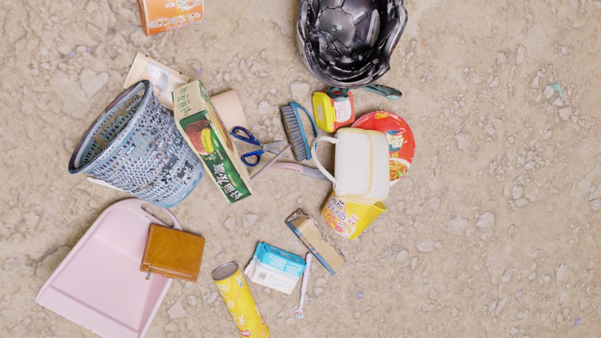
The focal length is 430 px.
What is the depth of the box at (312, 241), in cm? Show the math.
Edge pixels: (292, 213), (340, 267)
Physical size parallel to the image plane ~ 18.0 cm
Size in pixels = sqrt((340 - 292)**2 + (267 - 213)**2) = 72 px
Distance = focal length * physical size / size in pixels = 430 * 18.0 / 72 = 107.5 cm
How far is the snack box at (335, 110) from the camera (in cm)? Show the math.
Edge pixels: (313, 111), (354, 111)
Physical size parallel to the image plane ~ 9.5 cm
Size in pixels = 354 - 313 = 41 px
Distance = focal length * physical size / size in pixels = 430 * 9.5 / 41 = 99.6 cm
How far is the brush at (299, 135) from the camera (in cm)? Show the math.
Edge pixels: (290, 102), (309, 159)
Physical size parallel to the image plane ~ 14.1 cm
Size in pixels = sqrt((309 - 290)**2 + (159 - 102)**2) = 60 px
Distance = focal length * physical size / size in pixels = 430 * 14.1 / 60 = 101.0 cm
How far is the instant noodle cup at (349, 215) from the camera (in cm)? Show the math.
Edge pixels: (327, 199), (384, 211)
Physical size parallel to the image plane ~ 14.2 cm
Size in pixels = sqrt((384 - 327)**2 + (211 - 199)**2) = 58 px
Distance = focal length * physical size / size in pixels = 430 * 14.2 / 58 = 105.3 cm
